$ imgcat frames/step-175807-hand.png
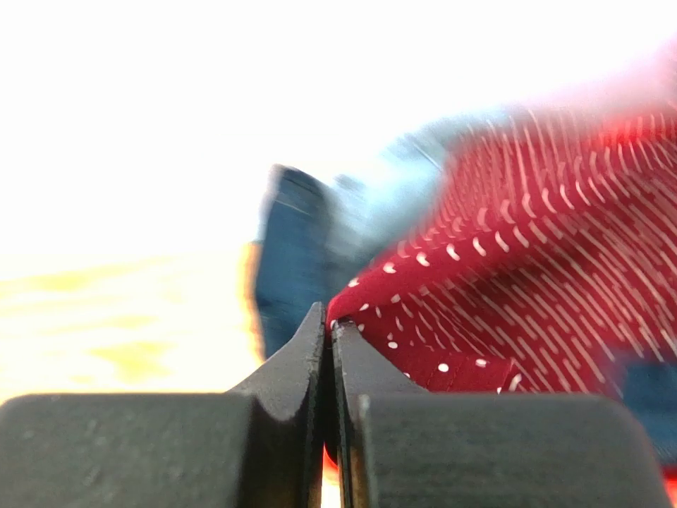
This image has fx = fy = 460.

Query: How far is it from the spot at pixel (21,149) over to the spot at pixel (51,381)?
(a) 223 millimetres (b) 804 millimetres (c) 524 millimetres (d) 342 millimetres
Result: d
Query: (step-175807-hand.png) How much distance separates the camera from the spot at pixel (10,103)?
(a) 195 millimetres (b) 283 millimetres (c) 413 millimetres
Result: c
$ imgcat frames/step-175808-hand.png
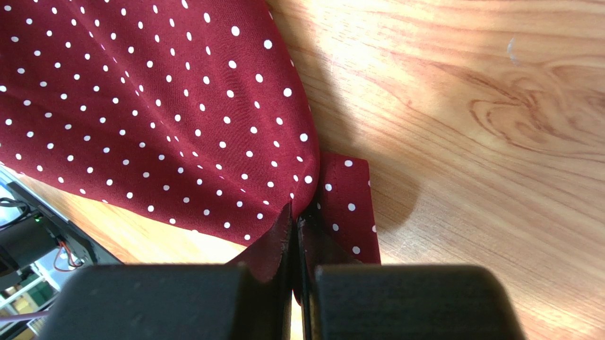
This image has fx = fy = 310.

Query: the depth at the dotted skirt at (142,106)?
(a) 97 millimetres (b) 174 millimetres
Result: b
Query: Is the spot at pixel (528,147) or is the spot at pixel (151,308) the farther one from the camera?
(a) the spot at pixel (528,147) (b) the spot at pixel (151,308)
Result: a
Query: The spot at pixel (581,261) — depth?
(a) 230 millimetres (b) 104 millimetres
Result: b
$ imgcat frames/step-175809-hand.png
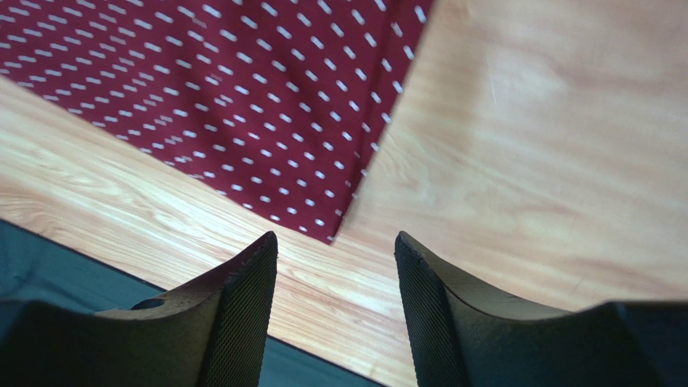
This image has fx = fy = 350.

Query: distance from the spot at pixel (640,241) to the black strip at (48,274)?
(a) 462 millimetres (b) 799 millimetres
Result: a
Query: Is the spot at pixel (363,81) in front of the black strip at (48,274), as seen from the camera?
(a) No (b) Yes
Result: b
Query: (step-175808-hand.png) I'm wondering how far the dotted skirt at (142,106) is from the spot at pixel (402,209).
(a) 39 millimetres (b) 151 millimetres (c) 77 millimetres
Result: b
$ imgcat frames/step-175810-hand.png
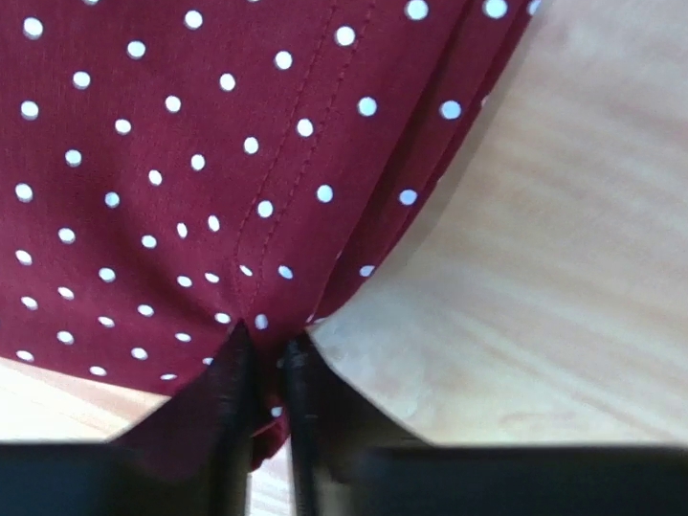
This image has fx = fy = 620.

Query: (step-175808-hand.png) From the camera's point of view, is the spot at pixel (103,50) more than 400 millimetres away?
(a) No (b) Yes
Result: a
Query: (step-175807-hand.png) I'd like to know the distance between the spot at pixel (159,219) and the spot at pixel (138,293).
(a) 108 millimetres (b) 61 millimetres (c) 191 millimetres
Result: a
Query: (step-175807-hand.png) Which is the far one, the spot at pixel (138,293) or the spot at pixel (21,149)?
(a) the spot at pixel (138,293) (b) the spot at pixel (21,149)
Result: a
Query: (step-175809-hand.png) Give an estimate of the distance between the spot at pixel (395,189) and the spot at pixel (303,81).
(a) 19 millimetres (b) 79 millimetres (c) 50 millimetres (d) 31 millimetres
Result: b
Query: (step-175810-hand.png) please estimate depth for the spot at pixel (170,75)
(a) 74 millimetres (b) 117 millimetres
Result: b
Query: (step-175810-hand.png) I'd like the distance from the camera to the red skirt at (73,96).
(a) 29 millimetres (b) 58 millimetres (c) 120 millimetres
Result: c
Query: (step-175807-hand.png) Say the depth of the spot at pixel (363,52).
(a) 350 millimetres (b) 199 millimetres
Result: a
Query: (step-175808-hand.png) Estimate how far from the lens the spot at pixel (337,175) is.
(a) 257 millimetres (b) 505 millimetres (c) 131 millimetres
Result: c
